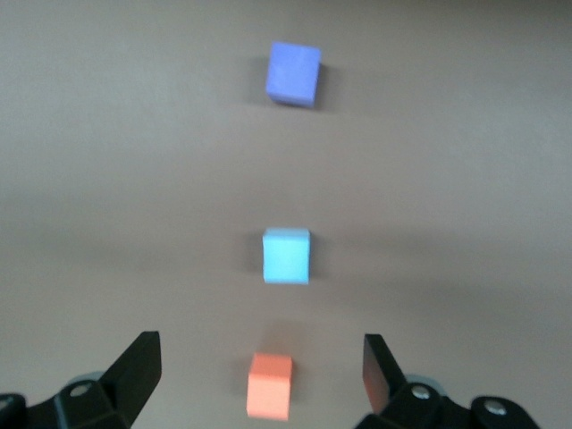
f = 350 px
Relative to the camera, the orange block at x=269, y=397 sits at a depth of 50 centimeters.
Measured from the camera, the blue block at x=286, y=256 is 47 centimeters away.
The range from the camera to the purple block at x=293, y=73 is 42 centimeters.
In the comparison between point x=130, y=327 and point x=131, y=400, the closer to the camera is point x=131, y=400.
The estimated depth of point x=475, y=371 from the camera is 54 centimeters.
A string stretched from the blue block at x=286, y=256 to the purple block at x=293, y=73 would measure 23 centimeters.
The range from the camera to point x=429, y=291 is 52 centimeters.
The photo places point x=315, y=133 at a depth of 49 centimeters.
